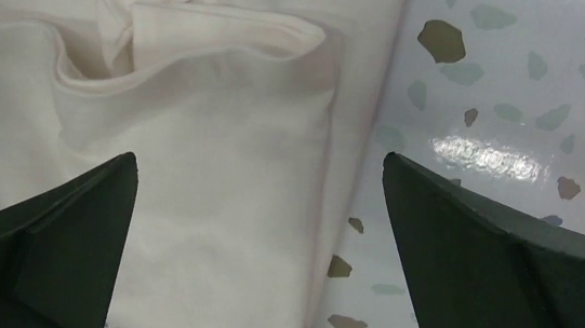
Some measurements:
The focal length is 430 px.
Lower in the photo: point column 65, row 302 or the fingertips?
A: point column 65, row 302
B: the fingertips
A
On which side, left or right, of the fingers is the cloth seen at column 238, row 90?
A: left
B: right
A
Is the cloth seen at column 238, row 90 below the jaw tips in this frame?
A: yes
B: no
B
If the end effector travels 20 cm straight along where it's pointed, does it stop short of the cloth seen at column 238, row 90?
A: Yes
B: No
B
